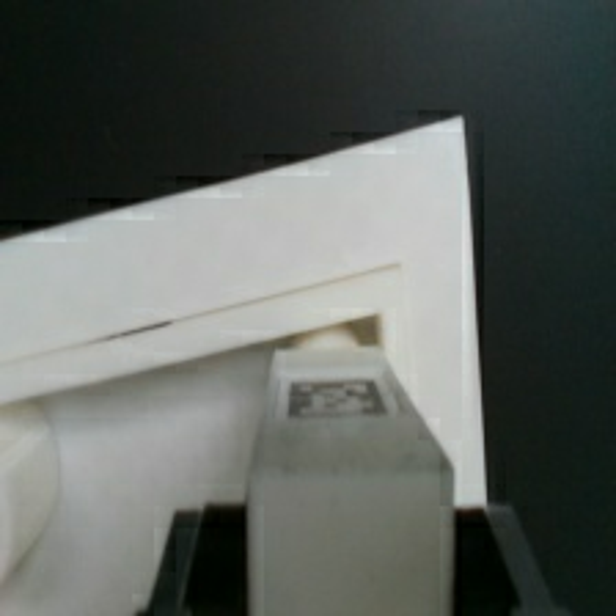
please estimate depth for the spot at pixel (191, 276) approx. 123 mm
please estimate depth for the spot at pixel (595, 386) approx. 153 mm
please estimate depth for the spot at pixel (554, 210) approx. 148 mm
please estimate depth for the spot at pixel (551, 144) approx. 147 mm
